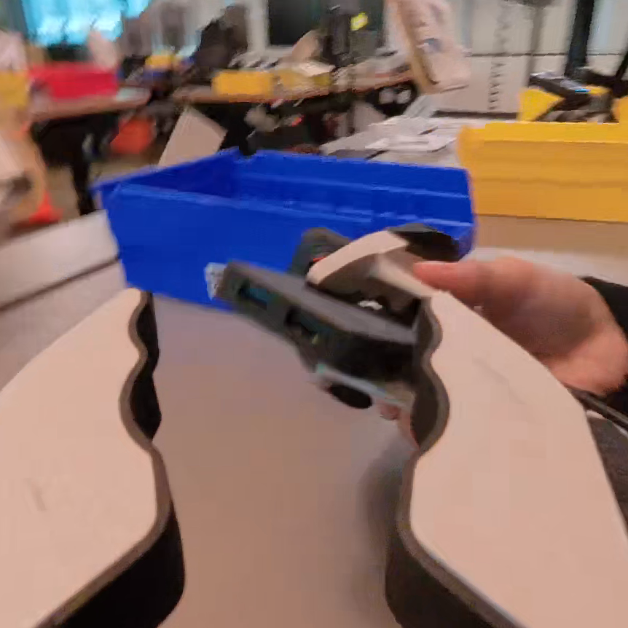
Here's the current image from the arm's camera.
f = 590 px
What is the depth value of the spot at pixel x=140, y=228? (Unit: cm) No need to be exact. 52
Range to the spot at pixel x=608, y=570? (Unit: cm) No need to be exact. 7
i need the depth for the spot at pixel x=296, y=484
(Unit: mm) 308
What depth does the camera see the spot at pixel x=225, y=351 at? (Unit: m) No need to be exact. 0.45
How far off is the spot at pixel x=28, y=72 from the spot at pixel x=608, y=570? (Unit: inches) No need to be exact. 103
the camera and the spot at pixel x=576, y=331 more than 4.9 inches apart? yes
